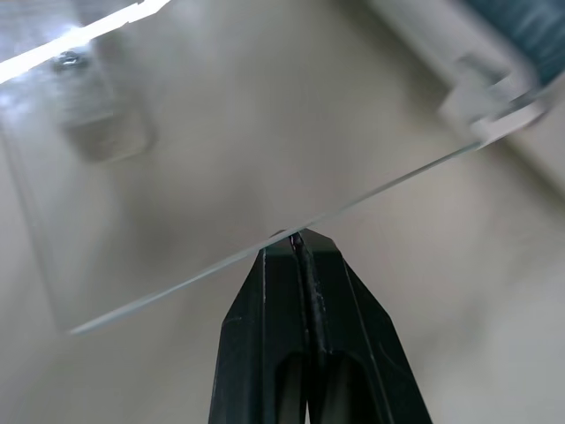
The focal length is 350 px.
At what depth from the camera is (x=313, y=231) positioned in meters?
0.08

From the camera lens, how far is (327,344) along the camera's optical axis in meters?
0.06

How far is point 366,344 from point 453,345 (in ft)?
0.21

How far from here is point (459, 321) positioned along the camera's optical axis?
0.11 metres

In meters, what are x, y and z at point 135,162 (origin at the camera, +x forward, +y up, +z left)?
(0.136, 0.019, 0.056)

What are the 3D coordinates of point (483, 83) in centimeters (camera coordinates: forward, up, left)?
(11.2, 4.2, -6.6)

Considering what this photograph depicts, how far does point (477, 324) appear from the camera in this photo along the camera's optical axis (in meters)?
0.11

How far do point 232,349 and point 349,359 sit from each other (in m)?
0.02

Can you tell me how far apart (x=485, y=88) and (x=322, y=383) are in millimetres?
105

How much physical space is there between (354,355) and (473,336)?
0.237 ft

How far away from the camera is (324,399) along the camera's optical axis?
0.199 ft

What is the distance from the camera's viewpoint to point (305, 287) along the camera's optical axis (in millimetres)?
68

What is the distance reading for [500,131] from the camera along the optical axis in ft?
0.36

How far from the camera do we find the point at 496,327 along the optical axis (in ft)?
0.36

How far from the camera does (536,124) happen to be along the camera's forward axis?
109 millimetres

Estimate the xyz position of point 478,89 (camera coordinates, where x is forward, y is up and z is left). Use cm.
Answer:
(11.3, 4.0, -6.5)
